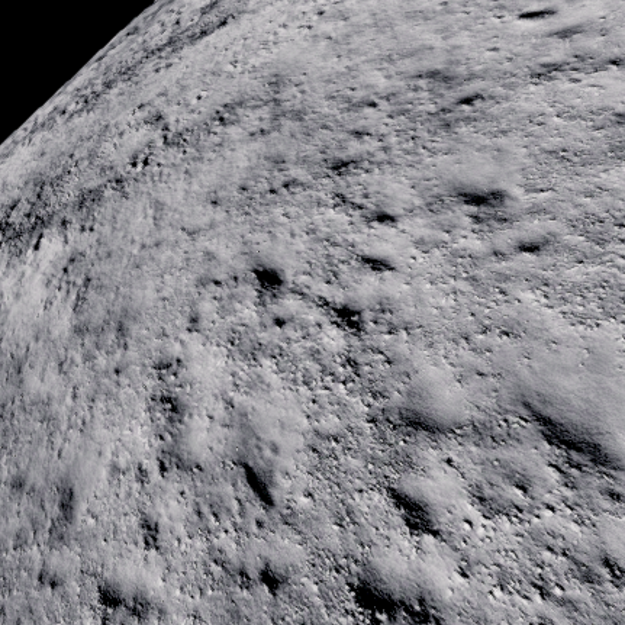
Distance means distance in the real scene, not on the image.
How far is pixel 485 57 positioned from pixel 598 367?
7425mm

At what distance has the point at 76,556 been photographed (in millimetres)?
7475

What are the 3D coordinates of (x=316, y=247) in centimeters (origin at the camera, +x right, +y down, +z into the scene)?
(3, -131, 932)

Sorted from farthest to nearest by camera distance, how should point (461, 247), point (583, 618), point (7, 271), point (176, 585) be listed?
point (7, 271)
point (461, 247)
point (176, 585)
point (583, 618)

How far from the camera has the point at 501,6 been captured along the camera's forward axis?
432 inches

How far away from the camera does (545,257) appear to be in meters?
6.92

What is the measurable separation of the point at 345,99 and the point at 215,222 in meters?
4.62

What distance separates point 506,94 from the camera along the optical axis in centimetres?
922

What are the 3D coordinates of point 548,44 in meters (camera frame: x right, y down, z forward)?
(4.45, -5.14, 9.43)

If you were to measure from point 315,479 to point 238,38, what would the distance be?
66.5 ft

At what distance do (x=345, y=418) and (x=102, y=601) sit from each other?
4.66 metres

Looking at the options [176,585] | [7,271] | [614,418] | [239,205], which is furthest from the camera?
[7,271]

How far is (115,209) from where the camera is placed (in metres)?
15.7

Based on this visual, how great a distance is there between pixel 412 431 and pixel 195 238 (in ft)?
25.7

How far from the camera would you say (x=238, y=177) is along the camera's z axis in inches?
494

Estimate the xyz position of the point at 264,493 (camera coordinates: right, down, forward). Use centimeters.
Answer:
(-73, 263, 670)

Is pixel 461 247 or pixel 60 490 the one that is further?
pixel 60 490

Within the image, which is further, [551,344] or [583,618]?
[551,344]

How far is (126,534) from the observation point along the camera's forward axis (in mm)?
7289

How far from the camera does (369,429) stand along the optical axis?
6.59 meters

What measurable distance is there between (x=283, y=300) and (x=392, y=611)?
17.2 ft

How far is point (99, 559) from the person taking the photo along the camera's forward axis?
7.24m

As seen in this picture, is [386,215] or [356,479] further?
[386,215]
